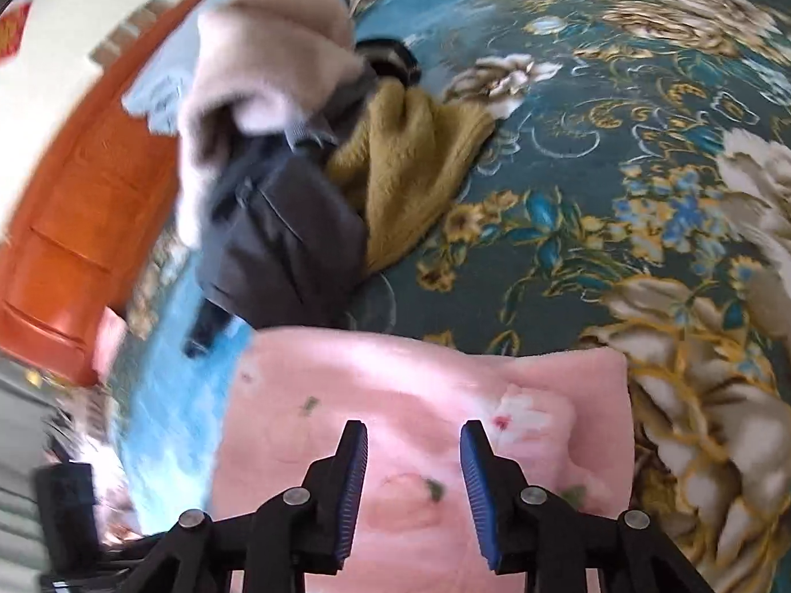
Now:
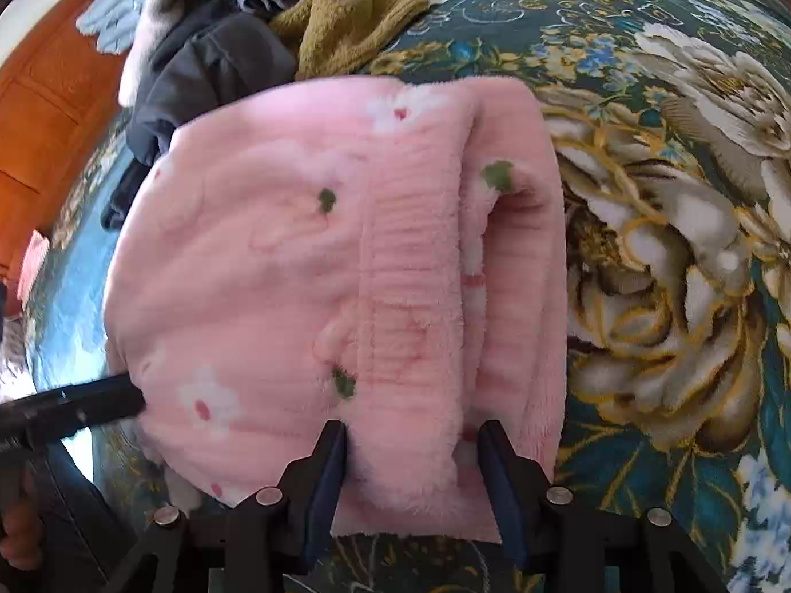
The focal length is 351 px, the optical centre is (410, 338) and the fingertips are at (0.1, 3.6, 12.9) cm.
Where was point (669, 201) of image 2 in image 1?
[733, 430]
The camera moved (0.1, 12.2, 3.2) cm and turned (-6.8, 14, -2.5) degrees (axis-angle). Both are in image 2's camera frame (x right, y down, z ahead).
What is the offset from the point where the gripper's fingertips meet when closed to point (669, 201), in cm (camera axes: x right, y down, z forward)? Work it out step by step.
Match in image 1: (733, 430)
Lens distortion: too large to triangulate
Depth by eye ≈ 14.8 cm
Right of the camera ≈ 14.8 cm
Down from the camera ≈ -7.8 cm
From the fingertips = (right, down, depth) - fingertips = (14.8, -7.8, 14.8) - (0.1, 3.6, 12.9) = (14.7, -11.4, 1.9) cm
Between the fingers? no
